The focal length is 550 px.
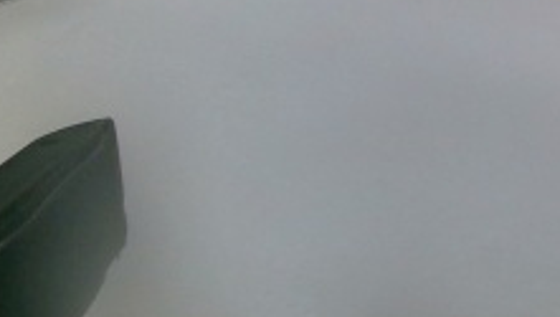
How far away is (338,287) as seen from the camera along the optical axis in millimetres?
193

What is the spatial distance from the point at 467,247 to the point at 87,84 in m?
0.222

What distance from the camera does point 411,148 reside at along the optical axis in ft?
0.834

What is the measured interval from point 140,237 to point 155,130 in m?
0.072

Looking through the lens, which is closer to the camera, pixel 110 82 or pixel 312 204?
pixel 312 204

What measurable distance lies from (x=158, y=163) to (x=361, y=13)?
198 mm

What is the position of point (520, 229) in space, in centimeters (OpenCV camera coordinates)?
(9.3, 2.8, 20.9)

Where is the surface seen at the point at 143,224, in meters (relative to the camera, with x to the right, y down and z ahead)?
(-0.052, 0.025, 0.224)

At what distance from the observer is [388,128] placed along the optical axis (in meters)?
0.268

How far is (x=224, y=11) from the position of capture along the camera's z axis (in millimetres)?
395

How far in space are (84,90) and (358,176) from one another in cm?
16.4

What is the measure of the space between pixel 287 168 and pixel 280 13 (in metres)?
0.176

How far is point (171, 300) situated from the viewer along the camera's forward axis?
19.5cm

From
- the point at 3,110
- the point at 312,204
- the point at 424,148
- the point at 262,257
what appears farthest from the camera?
the point at 3,110

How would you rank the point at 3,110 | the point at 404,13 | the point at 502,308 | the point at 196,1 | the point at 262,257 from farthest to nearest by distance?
the point at 196,1 > the point at 404,13 > the point at 3,110 > the point at 262,257 > the point at 502,308

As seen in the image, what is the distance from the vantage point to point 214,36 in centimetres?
36.2

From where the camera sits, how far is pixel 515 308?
18.1cm

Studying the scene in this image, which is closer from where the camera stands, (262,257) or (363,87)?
(262,257)

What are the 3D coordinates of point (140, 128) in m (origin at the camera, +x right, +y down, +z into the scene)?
(-0.067, -0.016, 0.278)

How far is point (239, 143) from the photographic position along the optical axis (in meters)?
0.264

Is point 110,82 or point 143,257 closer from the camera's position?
point 143,257

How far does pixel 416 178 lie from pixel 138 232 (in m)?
0.116

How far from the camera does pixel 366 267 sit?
0.200 meters
